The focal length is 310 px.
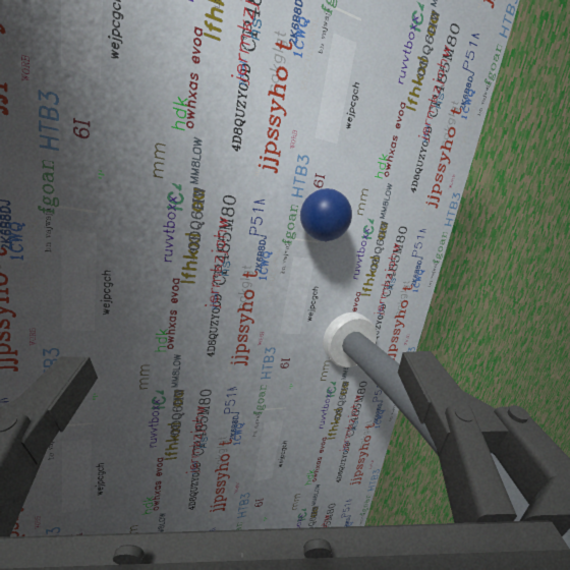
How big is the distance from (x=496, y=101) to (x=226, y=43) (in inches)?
60.42

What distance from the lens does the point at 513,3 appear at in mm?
445

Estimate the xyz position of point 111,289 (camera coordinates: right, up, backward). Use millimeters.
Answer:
(-207, -5, -373)

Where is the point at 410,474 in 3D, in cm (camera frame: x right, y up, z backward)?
(78.4, -118.4, -194.5)

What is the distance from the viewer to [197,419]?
463mm

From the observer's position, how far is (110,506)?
1.491 feet

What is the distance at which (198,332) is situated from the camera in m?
0.425

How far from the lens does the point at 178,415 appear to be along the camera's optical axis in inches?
17.73

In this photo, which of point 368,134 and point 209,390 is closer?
point 368,134

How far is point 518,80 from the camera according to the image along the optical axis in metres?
1.384

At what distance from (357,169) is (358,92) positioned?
95 mm

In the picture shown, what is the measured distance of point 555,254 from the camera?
5.949ft

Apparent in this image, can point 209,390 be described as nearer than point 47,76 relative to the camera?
No

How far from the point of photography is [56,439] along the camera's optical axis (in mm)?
401

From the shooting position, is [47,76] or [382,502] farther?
[382,502]

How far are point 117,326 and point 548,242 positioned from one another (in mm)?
2201

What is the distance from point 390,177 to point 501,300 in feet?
5.610
